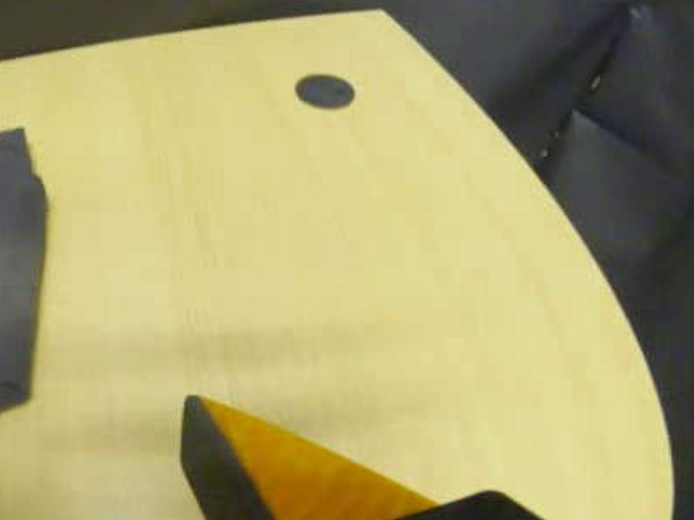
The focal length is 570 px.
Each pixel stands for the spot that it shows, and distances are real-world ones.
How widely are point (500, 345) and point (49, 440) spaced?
280 millimetres

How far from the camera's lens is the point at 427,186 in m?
0.436

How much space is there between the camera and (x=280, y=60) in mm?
516

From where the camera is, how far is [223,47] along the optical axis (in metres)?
0.520

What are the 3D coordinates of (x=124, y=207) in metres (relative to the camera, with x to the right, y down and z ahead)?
(-0.160, -0.043, 0.378)

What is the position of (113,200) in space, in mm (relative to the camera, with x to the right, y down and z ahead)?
(-170, -49, 381)

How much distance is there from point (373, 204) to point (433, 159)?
81mm

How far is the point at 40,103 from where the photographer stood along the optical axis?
0.434m

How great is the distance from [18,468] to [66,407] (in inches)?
1.97

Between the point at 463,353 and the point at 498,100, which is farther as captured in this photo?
the point at 498,100

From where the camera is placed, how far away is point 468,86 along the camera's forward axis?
0.709 meters

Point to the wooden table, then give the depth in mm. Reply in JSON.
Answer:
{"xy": [322, 294], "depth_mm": 362}

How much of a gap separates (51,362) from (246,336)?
0.119 m

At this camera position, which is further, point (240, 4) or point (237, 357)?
point (240, 4)

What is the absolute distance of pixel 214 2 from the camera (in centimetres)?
50.0

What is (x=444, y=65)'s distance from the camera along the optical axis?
673 mm

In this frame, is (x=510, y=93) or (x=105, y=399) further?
(x=510, y=93)

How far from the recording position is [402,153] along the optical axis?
45.7 cm
